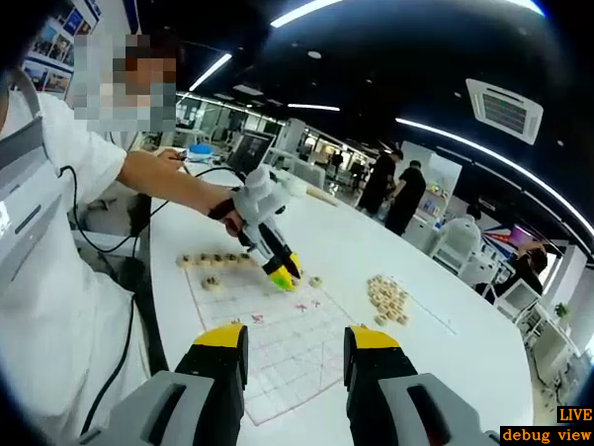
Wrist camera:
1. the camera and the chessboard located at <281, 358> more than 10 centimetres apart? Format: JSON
{"result": true}
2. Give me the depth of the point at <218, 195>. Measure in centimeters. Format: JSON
{"result_cm": 34.0}
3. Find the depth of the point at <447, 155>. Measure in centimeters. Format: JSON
{"result_cm": 414.5}
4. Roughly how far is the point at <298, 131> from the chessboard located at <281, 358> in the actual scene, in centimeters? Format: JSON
{"result_cm": 549.7}
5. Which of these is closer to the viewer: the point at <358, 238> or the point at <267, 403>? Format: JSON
{"result": "point at <267, 403>"}
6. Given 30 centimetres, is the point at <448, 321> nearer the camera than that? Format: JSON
{"result": false}
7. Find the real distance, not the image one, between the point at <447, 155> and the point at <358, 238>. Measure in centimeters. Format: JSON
{"result_cm": 524.4}
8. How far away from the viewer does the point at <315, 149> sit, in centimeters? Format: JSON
{"result_cm": 508.6}
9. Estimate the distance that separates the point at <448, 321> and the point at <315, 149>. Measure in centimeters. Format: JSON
{"result_cm": 514.2}
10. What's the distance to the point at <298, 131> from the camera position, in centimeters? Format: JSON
{"result_cm": 509.9}
